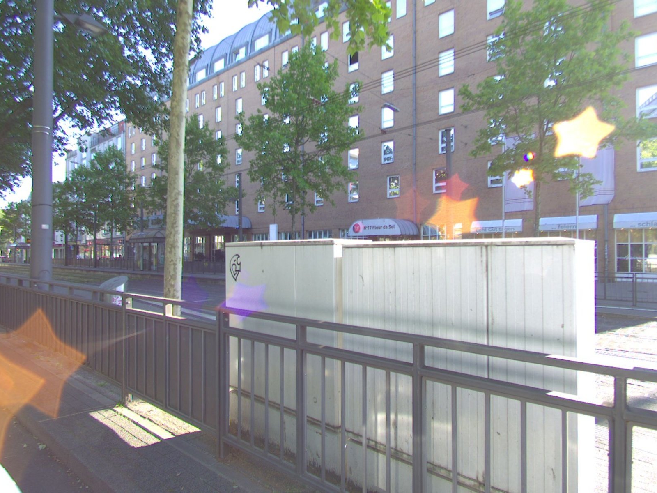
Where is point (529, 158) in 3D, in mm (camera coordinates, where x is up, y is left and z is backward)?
(2553, -5990, -12764)

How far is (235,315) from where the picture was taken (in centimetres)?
1084

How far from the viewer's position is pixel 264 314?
429 inches

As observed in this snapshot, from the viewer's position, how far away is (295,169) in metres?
21.3

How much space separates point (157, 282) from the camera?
2431cm

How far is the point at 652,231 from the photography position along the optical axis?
76.5ft

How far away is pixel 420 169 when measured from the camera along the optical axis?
103 feet

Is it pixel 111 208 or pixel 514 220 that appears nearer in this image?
pixel 514 220

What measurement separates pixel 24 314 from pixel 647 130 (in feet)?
48.3

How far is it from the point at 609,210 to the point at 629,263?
7031 millimetres

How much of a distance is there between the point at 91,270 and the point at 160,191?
1709 cm

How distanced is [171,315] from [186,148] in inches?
240

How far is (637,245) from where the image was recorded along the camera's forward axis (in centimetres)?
2682

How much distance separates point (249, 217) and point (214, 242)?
7.30 metres

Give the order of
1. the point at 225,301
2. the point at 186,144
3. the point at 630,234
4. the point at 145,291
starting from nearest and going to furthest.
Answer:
1. the point at 186,144
2. the point at 225,301
3. the point at 145,291
4. the point at 630,234

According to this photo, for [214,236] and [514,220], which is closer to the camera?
[514,220]

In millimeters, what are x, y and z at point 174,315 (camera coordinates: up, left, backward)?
(-1571, 3610, -9338)

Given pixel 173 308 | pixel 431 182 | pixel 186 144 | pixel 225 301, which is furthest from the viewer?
pixel 431 182

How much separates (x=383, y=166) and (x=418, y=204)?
443cm

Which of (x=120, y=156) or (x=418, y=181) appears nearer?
(x=418, y=181)

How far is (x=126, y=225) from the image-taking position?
130 ft

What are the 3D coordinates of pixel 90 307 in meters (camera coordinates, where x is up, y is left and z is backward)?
(-1.52, 6.07, -10.05)

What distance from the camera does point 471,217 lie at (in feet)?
94.6
